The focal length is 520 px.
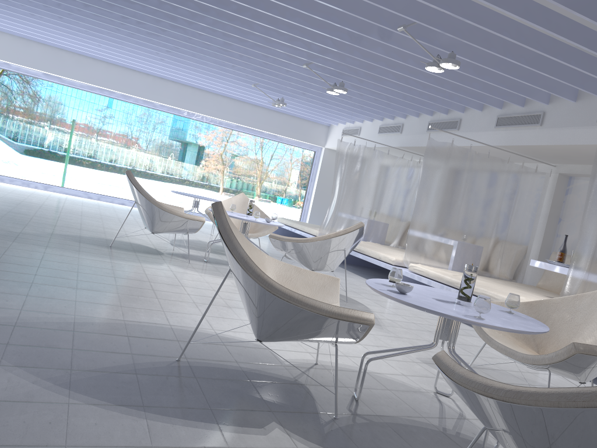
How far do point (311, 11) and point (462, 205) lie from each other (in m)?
3.01

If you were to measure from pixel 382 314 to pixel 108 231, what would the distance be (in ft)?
10.9

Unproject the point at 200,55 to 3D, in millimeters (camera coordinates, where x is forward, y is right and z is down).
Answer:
(7319, -1382, -2381)

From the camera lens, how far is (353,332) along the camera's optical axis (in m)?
2.06

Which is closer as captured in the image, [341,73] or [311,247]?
[311,247]

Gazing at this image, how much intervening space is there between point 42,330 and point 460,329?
356cm

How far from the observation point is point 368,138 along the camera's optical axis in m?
9.29

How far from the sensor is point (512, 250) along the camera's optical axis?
6.65 m

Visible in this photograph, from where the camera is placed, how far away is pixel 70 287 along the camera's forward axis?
3.22 m

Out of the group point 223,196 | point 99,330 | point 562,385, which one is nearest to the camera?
point 99,330

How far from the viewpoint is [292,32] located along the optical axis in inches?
207

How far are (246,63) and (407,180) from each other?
3.20 metres

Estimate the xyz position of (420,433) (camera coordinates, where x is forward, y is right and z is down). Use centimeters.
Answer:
(217, 51, 88)

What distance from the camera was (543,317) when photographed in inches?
126

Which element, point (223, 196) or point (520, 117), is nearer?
point (520, 117)

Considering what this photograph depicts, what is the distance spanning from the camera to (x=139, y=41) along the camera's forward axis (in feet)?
24.0

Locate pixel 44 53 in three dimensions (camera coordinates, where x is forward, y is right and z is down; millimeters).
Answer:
(8757, -4301, -2879)

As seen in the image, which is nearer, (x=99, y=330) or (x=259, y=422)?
(x=259, y=422)

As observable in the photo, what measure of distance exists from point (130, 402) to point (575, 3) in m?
3.59

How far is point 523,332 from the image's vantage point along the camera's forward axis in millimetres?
2024

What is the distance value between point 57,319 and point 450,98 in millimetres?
5420

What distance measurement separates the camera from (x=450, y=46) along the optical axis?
4756mm

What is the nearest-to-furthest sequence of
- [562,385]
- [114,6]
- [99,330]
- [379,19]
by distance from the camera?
[99,330] < [562,385] < [379,19] < [114,6]
